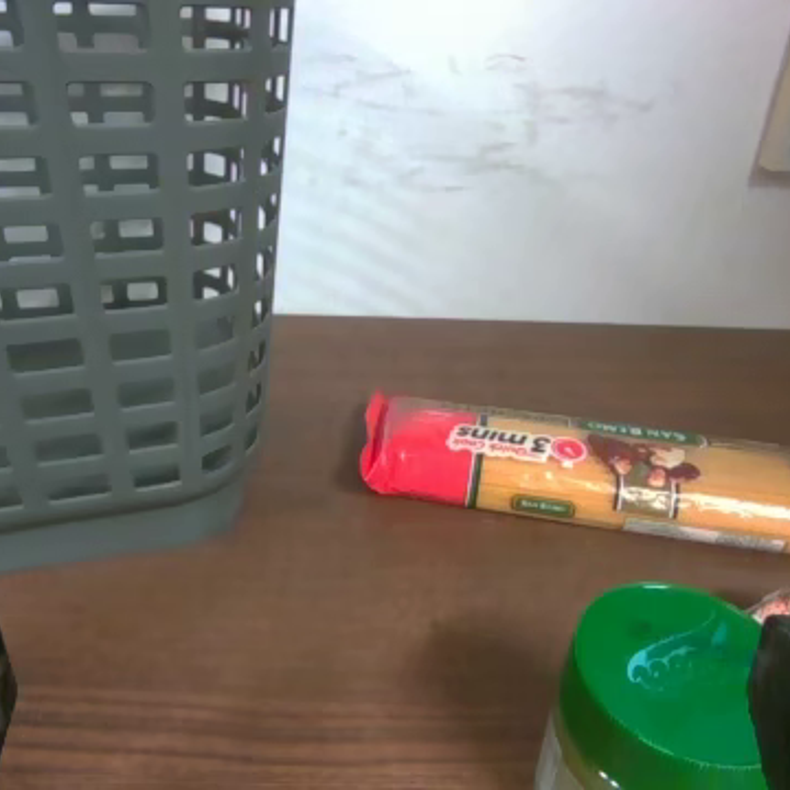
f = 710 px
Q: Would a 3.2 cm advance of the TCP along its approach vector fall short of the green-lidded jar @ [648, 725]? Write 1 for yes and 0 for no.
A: 1
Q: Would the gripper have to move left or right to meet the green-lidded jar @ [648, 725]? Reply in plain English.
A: Aligning the TCP with the green-lidded jar @ [648, 725] requires a shift to the right.
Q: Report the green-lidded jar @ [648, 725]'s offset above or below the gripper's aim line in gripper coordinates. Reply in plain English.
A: The up/down offset of the green-lidded jar @ [648, 725] from the tool axis, in the tool frame, is 8.6 cm down.
